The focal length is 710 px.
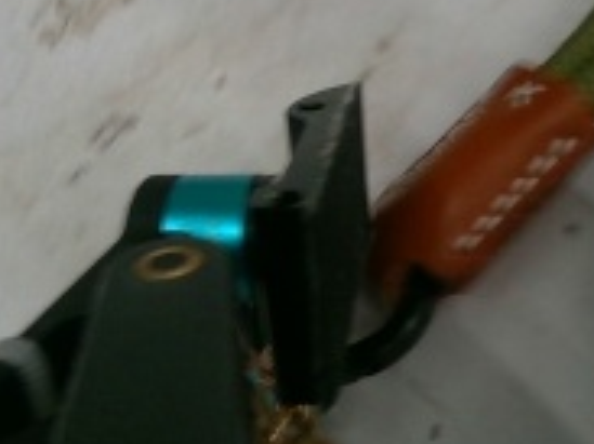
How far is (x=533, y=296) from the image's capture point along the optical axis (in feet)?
0.330

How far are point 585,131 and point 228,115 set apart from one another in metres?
0.063

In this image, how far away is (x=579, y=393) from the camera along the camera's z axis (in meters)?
0.094

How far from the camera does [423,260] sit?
0.321 ft

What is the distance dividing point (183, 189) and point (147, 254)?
1.3 cm

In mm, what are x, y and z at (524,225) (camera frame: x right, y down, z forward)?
(35, 1, 105)

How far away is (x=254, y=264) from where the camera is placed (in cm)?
7.9

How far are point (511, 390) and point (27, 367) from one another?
0.060m

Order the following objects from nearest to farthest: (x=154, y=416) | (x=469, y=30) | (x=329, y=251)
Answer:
(x=154, y=416) → (x=329, y=251) → (x=469, y=30)

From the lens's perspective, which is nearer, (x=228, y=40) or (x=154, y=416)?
(x=154, y=416)

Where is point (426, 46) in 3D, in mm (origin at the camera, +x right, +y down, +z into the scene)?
(23, -31, 122)

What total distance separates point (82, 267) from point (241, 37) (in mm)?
49

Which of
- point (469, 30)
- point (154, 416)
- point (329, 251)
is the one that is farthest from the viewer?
point (469, 30)

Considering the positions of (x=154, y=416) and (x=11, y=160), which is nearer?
(x=154, y=416)

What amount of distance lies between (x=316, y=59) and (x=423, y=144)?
0.027m

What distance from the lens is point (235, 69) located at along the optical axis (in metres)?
0.131

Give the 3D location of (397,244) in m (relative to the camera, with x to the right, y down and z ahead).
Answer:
(0.015, 0.003, 0.101)

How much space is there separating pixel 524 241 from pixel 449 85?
0.031 metres

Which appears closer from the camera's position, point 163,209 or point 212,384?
point 212,384

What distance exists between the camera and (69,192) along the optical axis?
0.130 meters

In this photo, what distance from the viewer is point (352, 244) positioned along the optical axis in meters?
0.089

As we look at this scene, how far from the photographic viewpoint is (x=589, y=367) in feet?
0.310

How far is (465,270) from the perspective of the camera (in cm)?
9.8
